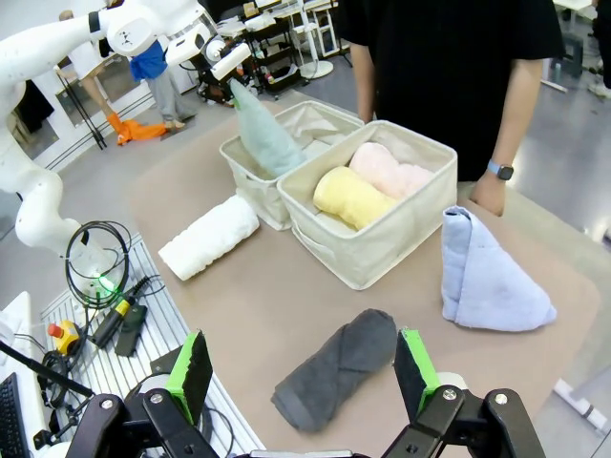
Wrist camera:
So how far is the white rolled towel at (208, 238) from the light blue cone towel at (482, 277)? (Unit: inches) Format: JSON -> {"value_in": 20.0}
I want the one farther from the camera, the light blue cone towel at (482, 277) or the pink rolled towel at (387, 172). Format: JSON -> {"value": "pink rolled towel"}
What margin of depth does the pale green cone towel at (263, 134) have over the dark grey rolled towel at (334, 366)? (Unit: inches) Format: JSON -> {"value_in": 9.8}
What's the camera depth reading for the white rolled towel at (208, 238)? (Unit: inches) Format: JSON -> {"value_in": 26.8}
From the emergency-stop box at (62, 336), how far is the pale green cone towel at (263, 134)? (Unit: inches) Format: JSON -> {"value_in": 31.4}
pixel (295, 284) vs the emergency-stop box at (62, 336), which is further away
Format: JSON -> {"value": "emergency-stop box at (62, 336)"}
